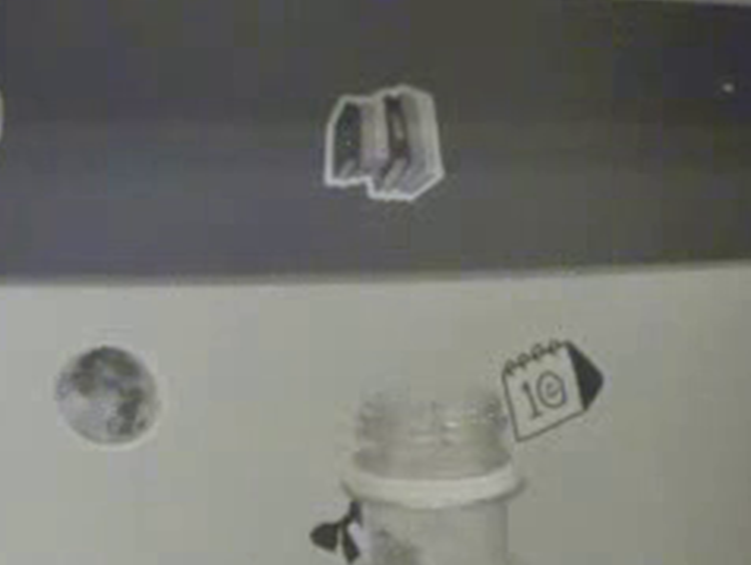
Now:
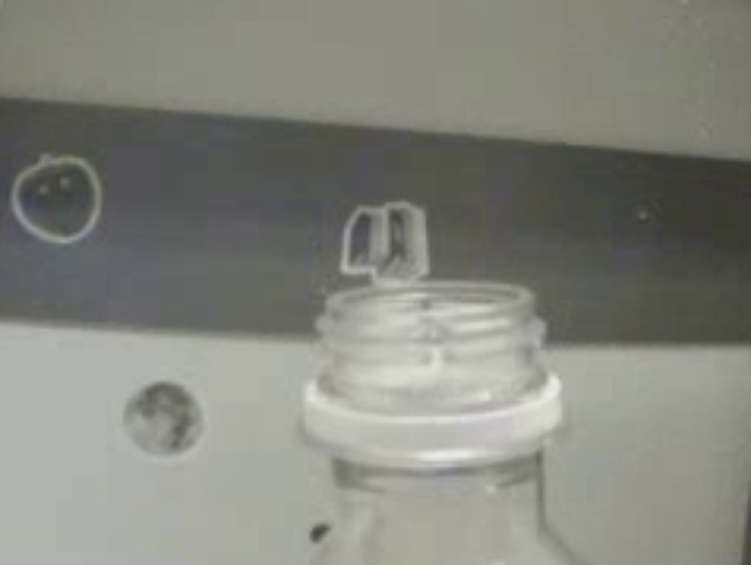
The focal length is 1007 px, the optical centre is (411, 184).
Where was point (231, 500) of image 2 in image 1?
[202, 495]
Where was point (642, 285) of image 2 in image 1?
[728, 181]
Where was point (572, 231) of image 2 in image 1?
[631, 116]
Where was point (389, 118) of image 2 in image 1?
out of view
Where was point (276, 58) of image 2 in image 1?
out of view
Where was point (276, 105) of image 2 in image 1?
out of view
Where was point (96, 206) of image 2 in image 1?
out of view
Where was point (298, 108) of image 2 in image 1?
out of view
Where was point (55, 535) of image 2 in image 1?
out of view
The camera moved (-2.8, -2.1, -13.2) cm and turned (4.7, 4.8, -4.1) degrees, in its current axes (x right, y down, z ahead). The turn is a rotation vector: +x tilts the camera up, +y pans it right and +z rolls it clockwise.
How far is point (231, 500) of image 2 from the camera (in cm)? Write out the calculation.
In image 1: (202, 495)
Lens distortion: too large to triangulate
Depth ~ 47.9 cm
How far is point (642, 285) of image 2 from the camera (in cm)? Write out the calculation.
In image 1: (728, 181)
Lens distortion: too large to triangulate
Depth ~ 54.3 cm
